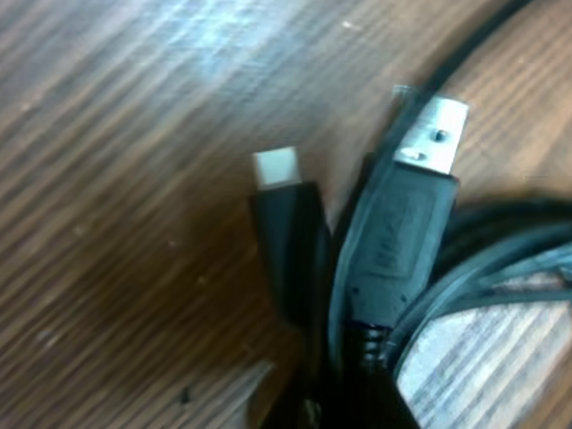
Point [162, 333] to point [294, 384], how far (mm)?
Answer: It's about 38mm.
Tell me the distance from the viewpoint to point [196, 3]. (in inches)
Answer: Roughly 3.7in.
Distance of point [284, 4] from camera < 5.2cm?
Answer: nope
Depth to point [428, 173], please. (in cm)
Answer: Maybe 10.1cm.
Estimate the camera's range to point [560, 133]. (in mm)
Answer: It's roughly 106mm from the lens.
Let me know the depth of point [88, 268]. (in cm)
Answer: Roughly 10.1cm.
